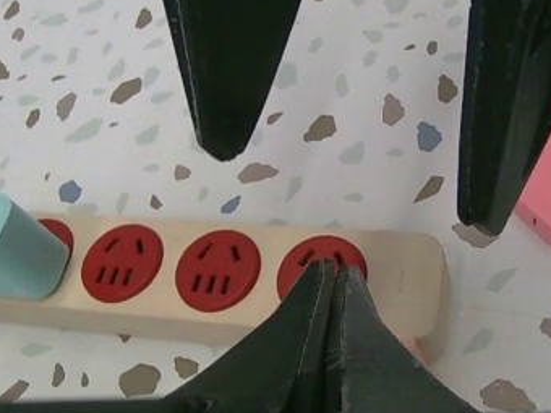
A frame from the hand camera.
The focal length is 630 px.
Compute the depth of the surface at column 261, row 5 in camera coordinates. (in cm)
The surface at column 261, row 5 sits about 15.6 cm away.
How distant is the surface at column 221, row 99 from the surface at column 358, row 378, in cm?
Estimated: 9.0 cm.
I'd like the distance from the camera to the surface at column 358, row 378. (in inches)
Looks like 3.2 in.
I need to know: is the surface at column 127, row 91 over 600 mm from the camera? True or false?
False
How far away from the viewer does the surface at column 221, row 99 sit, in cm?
That's 15.4 cm.
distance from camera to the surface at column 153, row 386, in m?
0.286 m, roughly.
